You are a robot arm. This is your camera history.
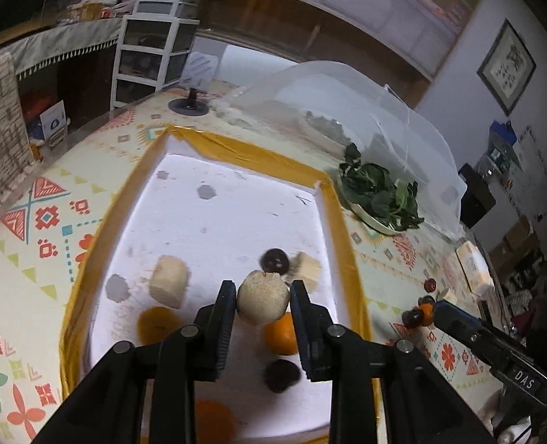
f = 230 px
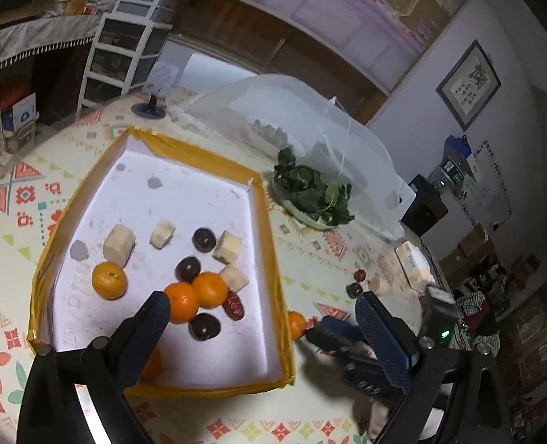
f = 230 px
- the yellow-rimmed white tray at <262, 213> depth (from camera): 0.33 m
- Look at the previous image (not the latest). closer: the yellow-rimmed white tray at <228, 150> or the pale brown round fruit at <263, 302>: the pale brown round fruit
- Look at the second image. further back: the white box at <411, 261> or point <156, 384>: the white box at <411, 261>
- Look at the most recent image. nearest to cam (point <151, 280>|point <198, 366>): point <198, 366>
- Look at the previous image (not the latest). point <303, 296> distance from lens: 0.10 m
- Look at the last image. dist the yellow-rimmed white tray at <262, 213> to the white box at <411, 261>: 0.49 m
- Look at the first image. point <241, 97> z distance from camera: 0.40 m
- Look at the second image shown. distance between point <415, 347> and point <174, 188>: 0.32 m
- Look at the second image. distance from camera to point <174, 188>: 0.30 m
